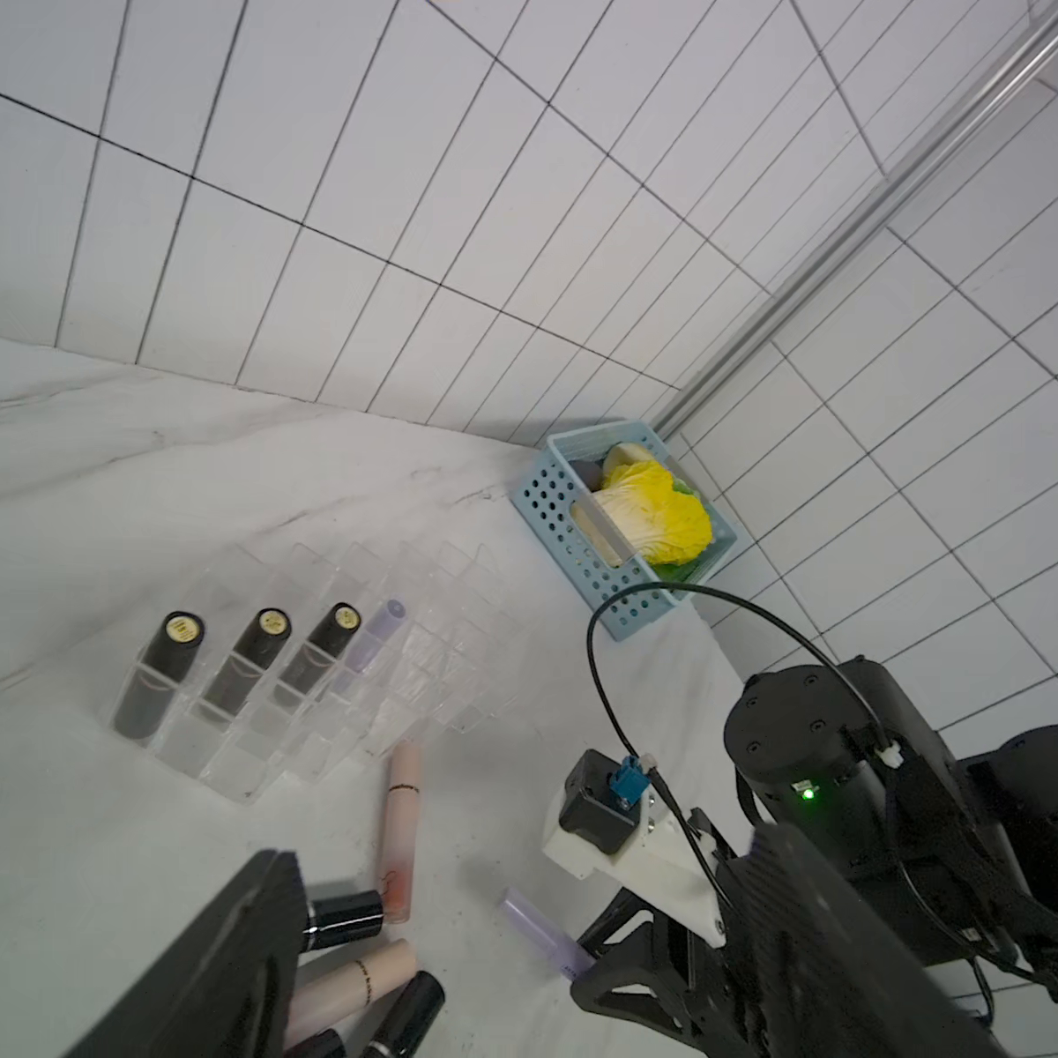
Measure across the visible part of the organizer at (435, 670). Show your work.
True size ≈ 13.3 cm
Edge pixels: (277, 562), (343, 758)
Size in the image = sqrt((343 - 277)^2 + (758 - 562)^2) = 207 px
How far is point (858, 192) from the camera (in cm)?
70.0
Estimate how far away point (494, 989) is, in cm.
33.3
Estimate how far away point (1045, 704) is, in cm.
60.2
